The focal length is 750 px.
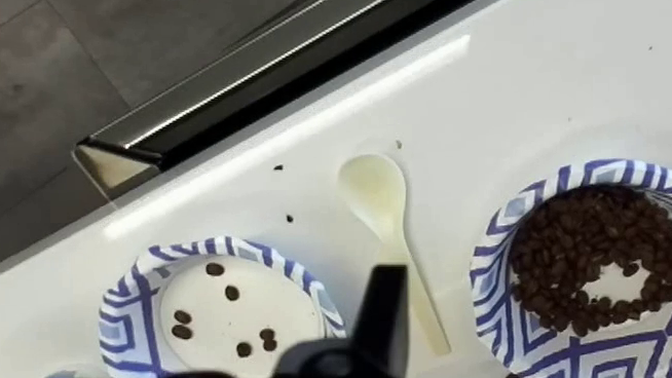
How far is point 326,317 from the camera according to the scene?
434mm

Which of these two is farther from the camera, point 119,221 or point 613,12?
point 119,221

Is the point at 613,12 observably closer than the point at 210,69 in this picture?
Yes

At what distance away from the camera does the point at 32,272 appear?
504mm

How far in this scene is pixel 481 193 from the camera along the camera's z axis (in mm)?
427

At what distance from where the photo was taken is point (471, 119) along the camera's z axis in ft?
1.351

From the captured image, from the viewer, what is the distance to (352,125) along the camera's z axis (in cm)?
42.7

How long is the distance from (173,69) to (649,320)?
107.2 cm

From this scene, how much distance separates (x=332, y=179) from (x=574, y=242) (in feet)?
0.473

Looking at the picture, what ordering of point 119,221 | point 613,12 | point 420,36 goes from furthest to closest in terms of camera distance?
point 119,221 > point 420,36 > point 613,12

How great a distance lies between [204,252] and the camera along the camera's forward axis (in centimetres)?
45.0

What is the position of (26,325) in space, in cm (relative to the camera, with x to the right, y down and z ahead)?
(-19.4, 8.8, 52.0)

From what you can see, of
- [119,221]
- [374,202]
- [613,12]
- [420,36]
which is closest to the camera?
[613,12]

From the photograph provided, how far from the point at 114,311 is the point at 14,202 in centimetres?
113.8

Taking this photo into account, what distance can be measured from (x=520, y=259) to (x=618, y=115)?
9.9cm

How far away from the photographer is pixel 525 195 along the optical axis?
388 mm

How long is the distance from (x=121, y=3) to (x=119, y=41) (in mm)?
64

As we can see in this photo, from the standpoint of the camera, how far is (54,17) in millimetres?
1359

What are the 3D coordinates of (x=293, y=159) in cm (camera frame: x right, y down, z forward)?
(-2.3, -1.6, 44.1)

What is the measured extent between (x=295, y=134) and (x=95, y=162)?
0.513ft

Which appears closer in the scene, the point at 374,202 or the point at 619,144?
the point at 619,144

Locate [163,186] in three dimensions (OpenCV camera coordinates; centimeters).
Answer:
(-9.8, -0.1, 46.7)

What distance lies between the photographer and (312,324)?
472 millimetres
